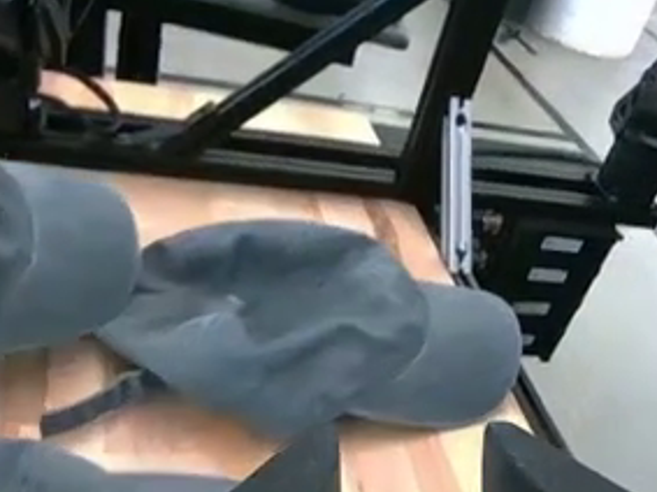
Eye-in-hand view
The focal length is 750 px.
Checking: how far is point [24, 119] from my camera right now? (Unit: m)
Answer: The camera sees point [24, 119] at a depth of 0.619 meters.
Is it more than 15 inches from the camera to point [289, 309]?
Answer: Yes.
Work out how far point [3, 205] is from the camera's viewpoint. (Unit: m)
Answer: Point [3, 205] is at a depth of 0.379 meters.
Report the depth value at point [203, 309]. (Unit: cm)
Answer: The range from the camera to point [203, 309] is 48.5 centimeters.
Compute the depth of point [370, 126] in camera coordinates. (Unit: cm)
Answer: The distance from the camera to point [370, 126] is 80.1 centimeters.
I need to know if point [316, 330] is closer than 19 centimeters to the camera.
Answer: No.
